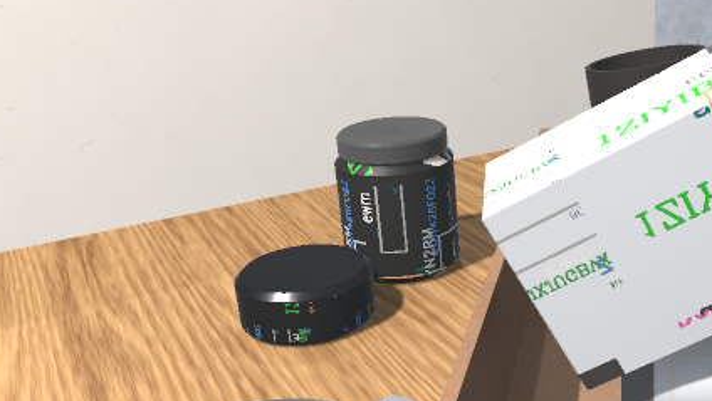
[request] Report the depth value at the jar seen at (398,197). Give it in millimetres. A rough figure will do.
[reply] 607 millimeters
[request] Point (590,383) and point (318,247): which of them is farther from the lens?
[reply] point (318,247)
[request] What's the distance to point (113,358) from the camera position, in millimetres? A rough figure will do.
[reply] 576 millimeters
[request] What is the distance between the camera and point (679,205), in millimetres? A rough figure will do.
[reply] 360 millimeters
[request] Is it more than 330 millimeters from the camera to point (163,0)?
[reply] yes
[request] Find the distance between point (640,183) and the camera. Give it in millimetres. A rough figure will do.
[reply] 359 millimeters
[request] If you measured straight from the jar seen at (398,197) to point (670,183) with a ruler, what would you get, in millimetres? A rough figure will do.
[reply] 268 millimeters
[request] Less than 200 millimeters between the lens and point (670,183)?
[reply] no
